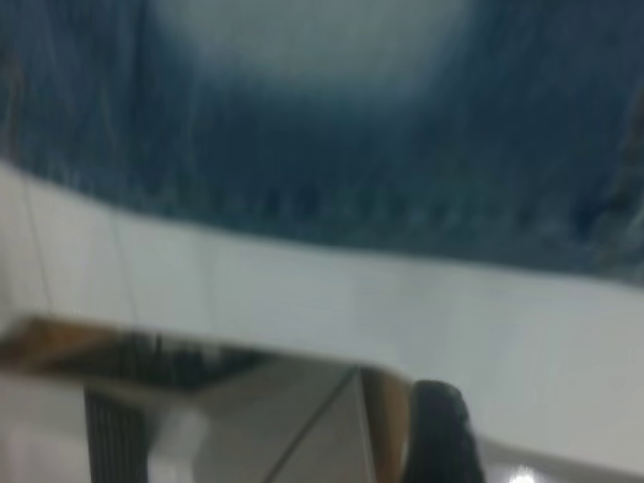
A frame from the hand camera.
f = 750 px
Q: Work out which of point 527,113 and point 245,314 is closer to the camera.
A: Point 527,113
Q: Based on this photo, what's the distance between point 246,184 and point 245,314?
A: About 7 cm
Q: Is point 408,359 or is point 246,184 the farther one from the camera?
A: Point 246,184
